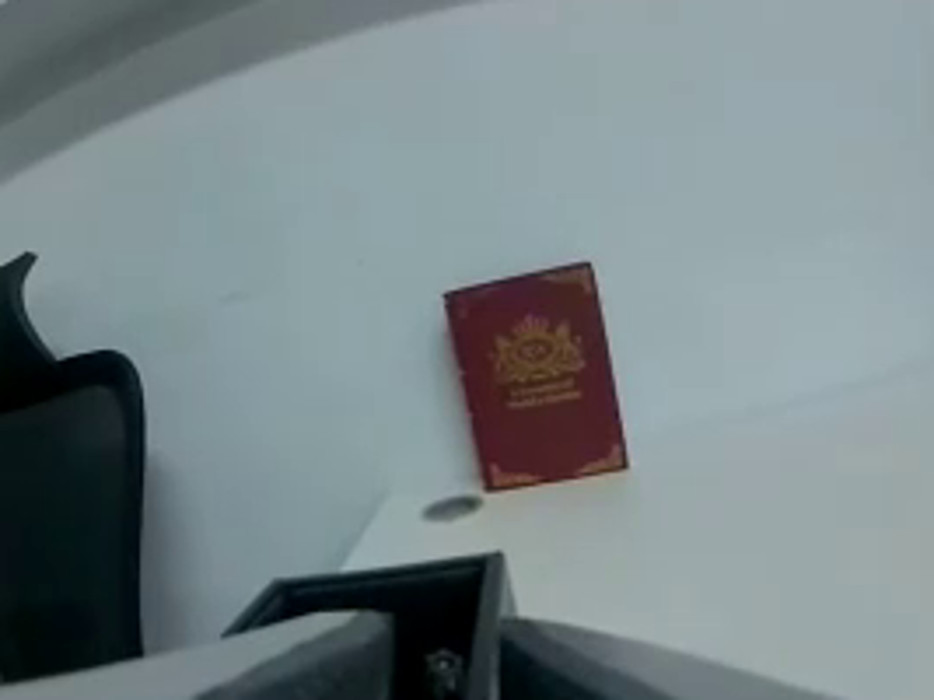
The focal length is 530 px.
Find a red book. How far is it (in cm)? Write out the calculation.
Position in the image: (540, 379)
Edges: (463, 392), (611, 365)
Span in pixels = √((611 - 463)² + (392 - 365)²) = 150 px
Actual span ≈ 15.5 cm
Distance from the camera = focal length × actual span / span in pixels = 530 × 15.5 / 150 = 54.8 cm
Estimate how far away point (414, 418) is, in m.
0.623
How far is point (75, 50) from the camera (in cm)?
62.1
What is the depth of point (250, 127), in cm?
61.3
